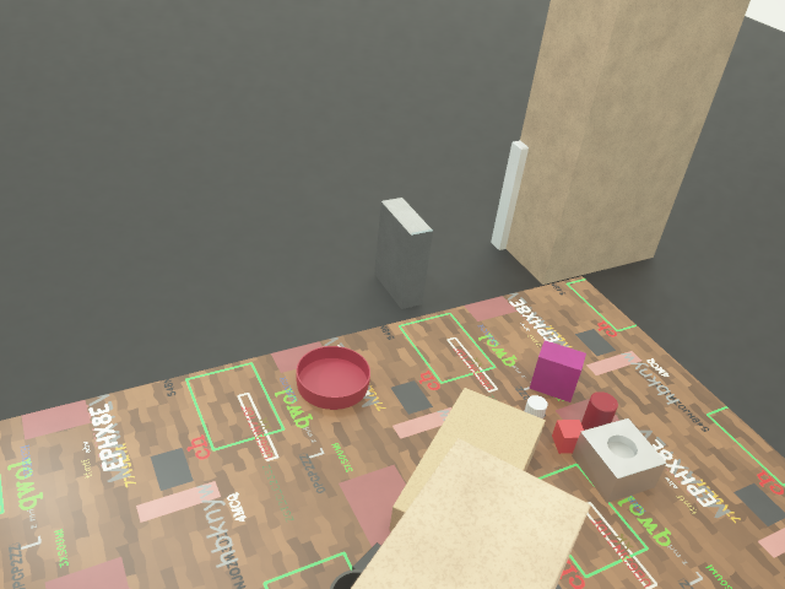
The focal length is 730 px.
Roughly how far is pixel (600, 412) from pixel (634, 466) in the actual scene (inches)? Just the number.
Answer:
3
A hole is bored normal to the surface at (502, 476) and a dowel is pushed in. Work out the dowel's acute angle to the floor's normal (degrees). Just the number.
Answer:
0
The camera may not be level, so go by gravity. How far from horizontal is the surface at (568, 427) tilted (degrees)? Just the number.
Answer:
1
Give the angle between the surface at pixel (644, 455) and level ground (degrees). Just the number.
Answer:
1
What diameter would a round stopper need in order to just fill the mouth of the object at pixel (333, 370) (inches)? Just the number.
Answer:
3
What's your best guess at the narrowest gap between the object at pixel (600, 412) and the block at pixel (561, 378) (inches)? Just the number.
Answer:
1
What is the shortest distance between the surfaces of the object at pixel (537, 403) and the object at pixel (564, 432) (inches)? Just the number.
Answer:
1
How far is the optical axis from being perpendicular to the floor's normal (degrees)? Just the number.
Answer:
37
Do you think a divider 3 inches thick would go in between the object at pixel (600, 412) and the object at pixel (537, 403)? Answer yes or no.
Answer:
No.
